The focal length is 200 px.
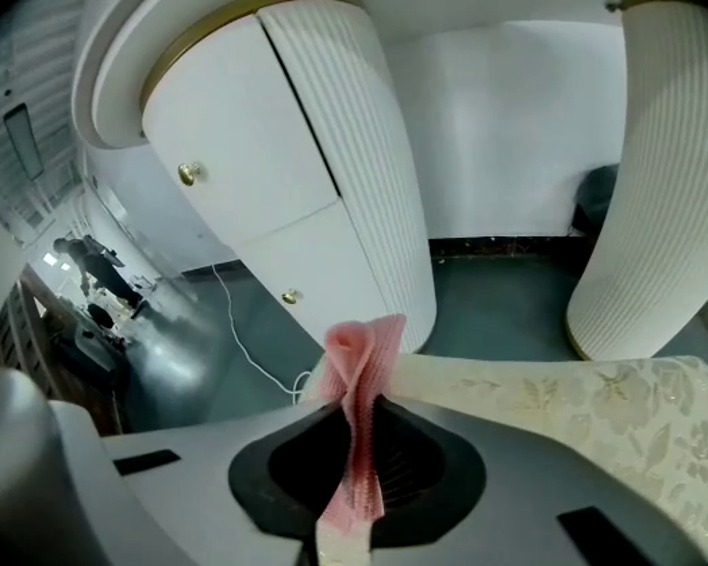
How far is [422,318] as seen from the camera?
48.1 centimetres

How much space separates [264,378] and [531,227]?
3.674 ft

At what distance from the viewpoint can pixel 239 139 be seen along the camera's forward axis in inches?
6.52

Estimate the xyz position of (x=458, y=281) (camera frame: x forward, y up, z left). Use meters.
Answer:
(0.677, 0.007, -0.376)

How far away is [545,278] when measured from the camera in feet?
1.75

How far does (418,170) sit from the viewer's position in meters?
0.58

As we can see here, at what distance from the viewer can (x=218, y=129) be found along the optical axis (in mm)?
155

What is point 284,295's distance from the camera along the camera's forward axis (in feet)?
1.06

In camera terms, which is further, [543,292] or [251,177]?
[543,292]

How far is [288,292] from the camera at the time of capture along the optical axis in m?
0.32

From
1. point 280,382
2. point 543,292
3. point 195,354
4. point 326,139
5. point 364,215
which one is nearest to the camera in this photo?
point 326,139

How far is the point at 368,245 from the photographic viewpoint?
0.29m

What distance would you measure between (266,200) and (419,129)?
527mm

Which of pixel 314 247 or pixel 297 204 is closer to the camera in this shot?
pixel 297 204

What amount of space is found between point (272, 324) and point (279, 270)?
0.67m

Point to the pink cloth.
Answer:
(362, 358)

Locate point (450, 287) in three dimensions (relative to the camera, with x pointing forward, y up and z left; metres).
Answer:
(0.675, -0.013, -0.343)

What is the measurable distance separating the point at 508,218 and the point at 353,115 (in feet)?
2.10
